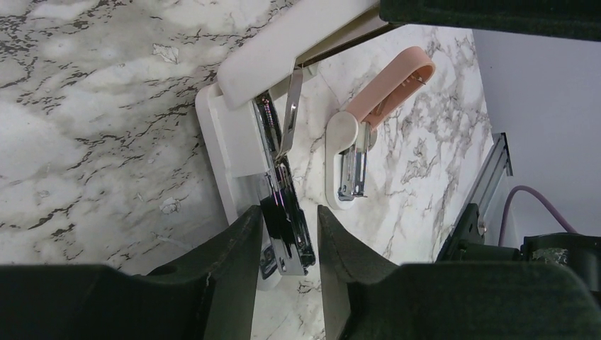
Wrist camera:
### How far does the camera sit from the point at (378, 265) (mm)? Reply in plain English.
The camera sees the point at (378, 265) at a depth of 77 millimeters.

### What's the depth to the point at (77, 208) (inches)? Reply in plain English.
The depth of the point at (77, 208) is 4.4 inches.

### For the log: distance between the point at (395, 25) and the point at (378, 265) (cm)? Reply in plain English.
Measured in 3D, the distance from the point at (395, 25) to the point at (378, 265) is 7.5 centimeters.

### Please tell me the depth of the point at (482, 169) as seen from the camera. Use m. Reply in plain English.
Seen from the camera, the point at (482, 169) lies at a depth of 0.488 meters.

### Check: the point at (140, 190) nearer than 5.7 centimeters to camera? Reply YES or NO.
NO

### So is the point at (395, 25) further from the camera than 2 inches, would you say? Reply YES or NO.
YES

